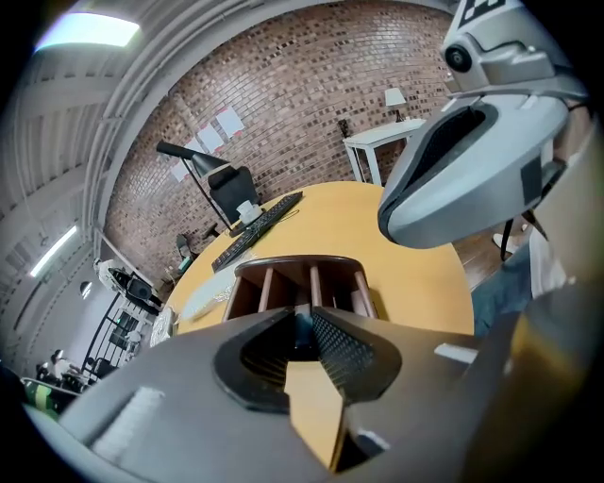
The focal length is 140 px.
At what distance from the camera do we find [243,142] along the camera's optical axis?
4.387ft

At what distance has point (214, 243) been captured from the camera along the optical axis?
0.709 m

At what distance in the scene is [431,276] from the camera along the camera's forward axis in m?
0.159

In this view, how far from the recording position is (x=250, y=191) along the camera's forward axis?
1.319m

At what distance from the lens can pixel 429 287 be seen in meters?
0.151

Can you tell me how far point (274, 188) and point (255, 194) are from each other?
16.33 inches

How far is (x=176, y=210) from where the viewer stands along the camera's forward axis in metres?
1.793

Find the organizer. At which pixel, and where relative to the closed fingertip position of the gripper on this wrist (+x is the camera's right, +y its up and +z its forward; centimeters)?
[284,278], offset (-2.8, 0.5, 6.2)

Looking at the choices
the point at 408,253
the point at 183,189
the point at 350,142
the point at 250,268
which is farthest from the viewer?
the point at 183,189

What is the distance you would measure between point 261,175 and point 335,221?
5.002ft

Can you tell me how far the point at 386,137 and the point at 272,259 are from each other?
126.3cm

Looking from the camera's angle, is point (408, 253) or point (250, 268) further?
point (408, 253)

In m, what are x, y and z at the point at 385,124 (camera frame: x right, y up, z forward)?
(0.974, 1.324, 1.223)

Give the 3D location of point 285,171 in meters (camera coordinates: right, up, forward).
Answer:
(-0.180, 0.807, 1.566)

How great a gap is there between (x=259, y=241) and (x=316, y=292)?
1.253ft

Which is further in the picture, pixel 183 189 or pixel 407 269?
pixel 183 189

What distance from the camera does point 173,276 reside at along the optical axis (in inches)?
111.02

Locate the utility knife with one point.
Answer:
(302, 333)

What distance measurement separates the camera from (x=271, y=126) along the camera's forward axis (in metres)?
1.257
